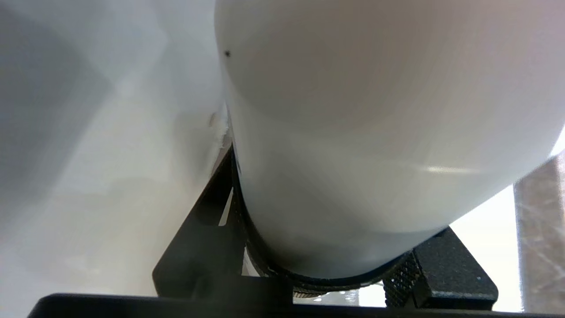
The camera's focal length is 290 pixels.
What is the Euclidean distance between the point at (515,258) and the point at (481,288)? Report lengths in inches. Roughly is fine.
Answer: 10 in
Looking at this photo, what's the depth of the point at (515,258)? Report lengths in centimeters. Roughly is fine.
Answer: 25 cm
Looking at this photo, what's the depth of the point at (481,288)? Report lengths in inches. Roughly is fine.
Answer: 3 in
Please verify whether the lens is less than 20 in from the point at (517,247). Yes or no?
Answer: Yes
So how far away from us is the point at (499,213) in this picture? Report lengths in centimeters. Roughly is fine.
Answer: 27 cm
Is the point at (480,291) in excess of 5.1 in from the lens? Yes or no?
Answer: No
